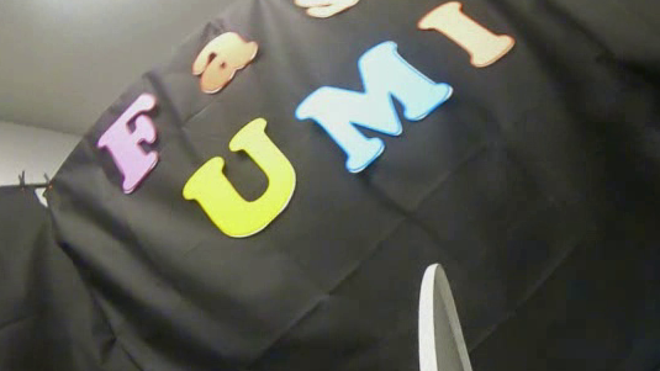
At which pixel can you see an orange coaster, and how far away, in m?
I can't answer that: there isn't an orange coaster in the photo.

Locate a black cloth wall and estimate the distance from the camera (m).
(468, 213), 0.947m

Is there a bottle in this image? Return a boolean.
false

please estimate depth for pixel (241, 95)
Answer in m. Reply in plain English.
The camera sees pixel (241, 95) at a depth of 1.246m.

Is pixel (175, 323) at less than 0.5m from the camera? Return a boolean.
false

